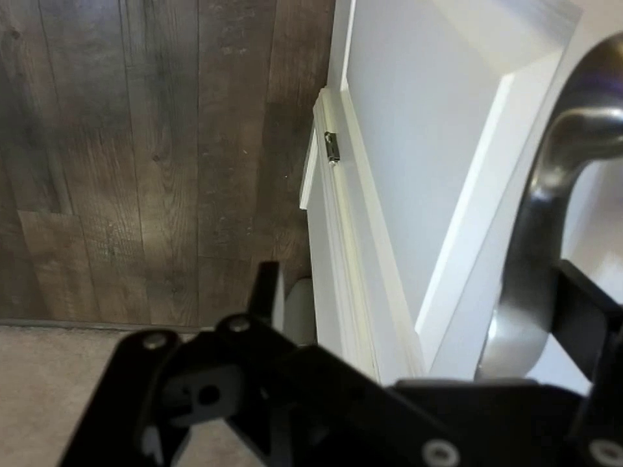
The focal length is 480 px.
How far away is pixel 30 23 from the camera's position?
97.5 cm

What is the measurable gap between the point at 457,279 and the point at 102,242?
1235 millimetres

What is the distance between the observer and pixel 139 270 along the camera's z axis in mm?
1421

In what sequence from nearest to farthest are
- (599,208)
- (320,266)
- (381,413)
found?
(381,413) → (599,208) → (320,266)

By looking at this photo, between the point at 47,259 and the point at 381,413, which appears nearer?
the point at 381,413

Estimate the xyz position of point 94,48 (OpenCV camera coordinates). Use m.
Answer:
(-0.451, -0.387, 1.009)

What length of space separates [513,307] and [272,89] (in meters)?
1.009

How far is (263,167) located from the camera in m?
1.214

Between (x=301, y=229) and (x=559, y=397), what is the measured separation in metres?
1.262

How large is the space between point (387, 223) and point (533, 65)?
284mm

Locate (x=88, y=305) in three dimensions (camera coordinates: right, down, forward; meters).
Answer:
(-0.694, 0.226, 1.509)

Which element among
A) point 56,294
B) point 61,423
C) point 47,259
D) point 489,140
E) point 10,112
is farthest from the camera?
point 61,423

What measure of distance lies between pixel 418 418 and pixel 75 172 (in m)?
1.287

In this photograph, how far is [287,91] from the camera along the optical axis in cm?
108.7

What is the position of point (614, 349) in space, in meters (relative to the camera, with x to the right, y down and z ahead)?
(0.063, 0.024, 0.097)

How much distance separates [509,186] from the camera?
0.830ft

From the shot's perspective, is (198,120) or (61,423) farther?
(61,423)

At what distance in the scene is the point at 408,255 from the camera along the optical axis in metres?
0.419

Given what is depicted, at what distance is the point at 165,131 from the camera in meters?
1.138

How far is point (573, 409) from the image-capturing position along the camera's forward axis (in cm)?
8.8

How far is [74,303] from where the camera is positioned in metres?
1.501

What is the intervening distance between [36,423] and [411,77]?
206.5 centimetres

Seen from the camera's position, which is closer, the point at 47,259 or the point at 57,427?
the point at 47,259
